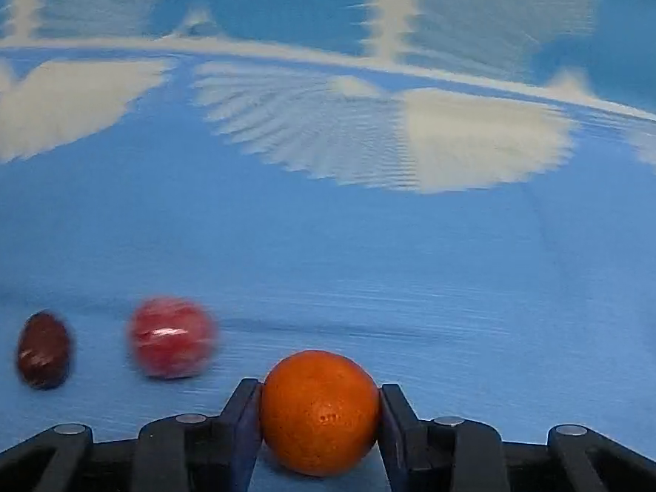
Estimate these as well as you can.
i wonder if the red fruit at (171, 332) is wider than 19 millimeters
(yes/no)
Yes.
Work out whether the orange at (319, 402) or the dark date at (44, 345) is the more distant one. Reply in plain English.
Checking the orange at (319, 402) against the dark date at (44, 345), the farther from the camera turns out to be the dark date.
